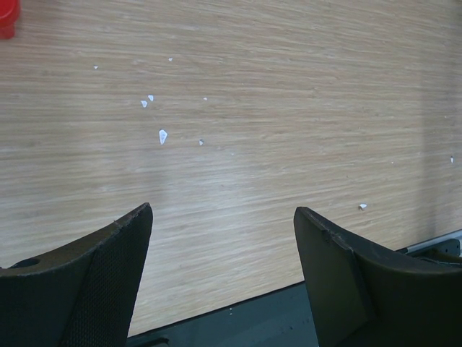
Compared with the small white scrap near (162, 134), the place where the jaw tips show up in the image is lower.
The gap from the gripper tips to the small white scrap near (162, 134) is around 8.0in.
